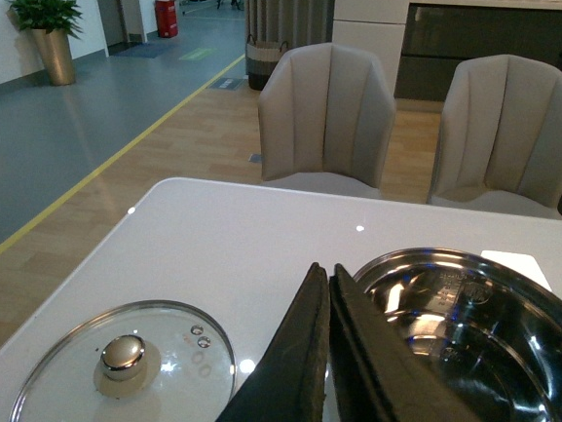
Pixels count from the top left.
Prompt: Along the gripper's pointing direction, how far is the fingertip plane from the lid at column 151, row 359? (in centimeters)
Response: 20.3 centimeters.

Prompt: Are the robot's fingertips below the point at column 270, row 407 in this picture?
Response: No.

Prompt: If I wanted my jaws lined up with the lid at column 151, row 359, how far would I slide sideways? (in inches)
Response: Left: 6.4 inches.

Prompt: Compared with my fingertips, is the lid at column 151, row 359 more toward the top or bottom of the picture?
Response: Bottom.

